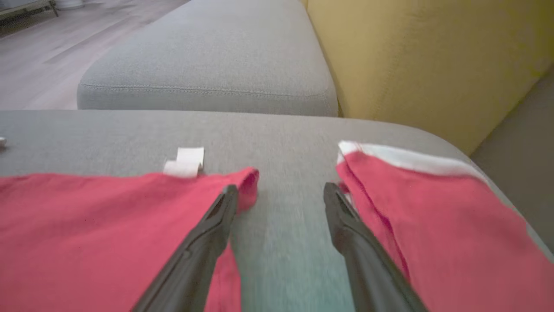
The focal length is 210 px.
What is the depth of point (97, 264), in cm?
13.2
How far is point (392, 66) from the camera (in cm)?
35.7
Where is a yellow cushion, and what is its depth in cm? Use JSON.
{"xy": [411, 56], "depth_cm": 33.3}
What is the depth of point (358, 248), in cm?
7.2
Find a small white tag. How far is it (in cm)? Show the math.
Position in the image: (186, 158)
Edge pixels: (165, 162), (202, 162)
Span in the image = 202 - 165 = 37 px
Physical span ≈ 3.4 cm
Depth = focal length * physical span / span in the image = 210 * 3.4 / 37 = 19.3 cm
